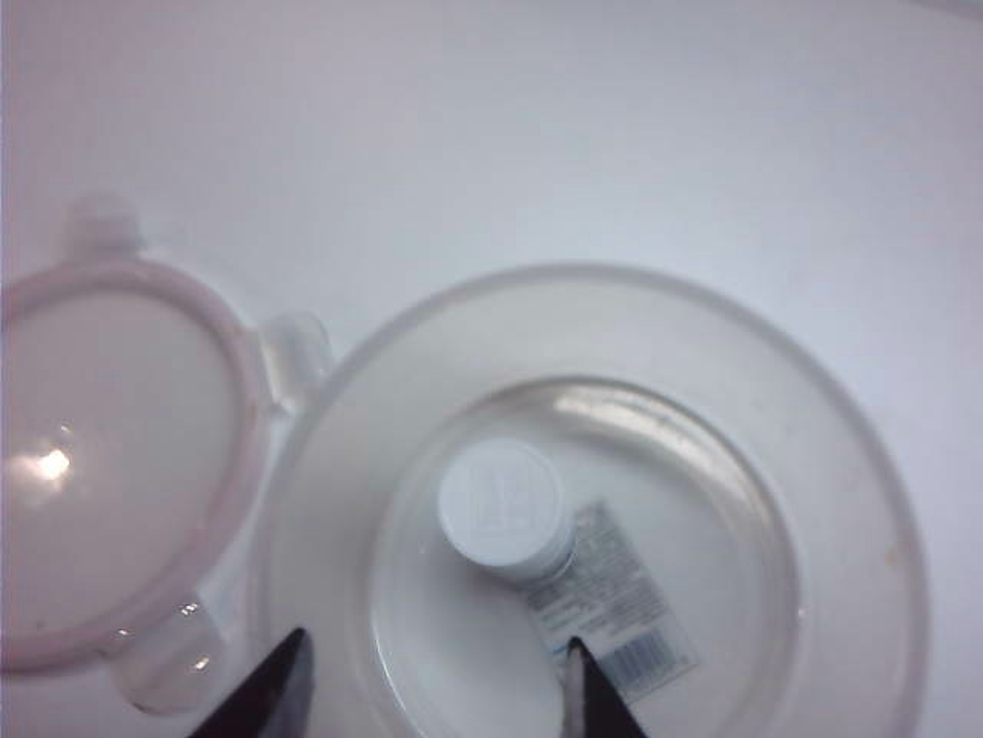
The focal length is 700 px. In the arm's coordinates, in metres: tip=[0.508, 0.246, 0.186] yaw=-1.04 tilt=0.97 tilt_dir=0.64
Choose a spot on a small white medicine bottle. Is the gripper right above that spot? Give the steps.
Small white medicine bottle: at (515, 515)
Going straight down, the gripper lands at: (542, 661)
Gap right in the picture ≈ 0.001 m
Gap up in the picture ≈ 0.031 m
Picture right, in the arm's axes = (cos(yaw), sin(yaw)) = (cos(-1.04), sin(-1.04)) = (0.506, -0.862)
Picture up, in the arm's axes = (-sin(yaw), cos(yaw)) = (0.862, 0.506)
Move = gap right · picture right + gap up · picture up = 0.001 · (0.506, -0.862) + 0.031 · (0.862, 0.506) = (0.027, 0.015) m
Goal = tip + move = (0.508, 0.246) + (0.027, 0.015) = (0.535, 0.261) m
Length of the move = √(0.027² + 0.015²) = 0.031 m
Lined up (within 0.02 m)? 0.031 ≥ 0.02, so no
